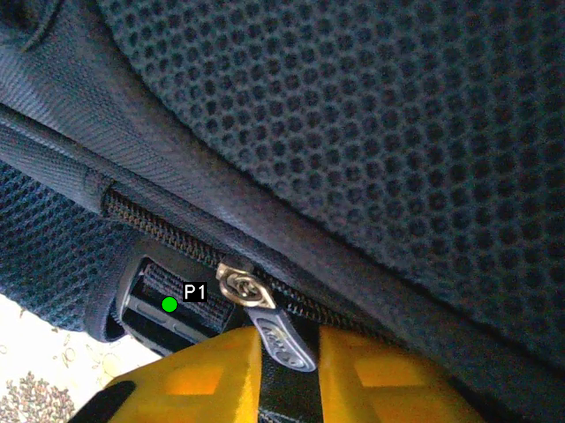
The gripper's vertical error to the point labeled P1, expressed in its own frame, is 0.8 cm up.
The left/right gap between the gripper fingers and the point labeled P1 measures 3.3 cm left.
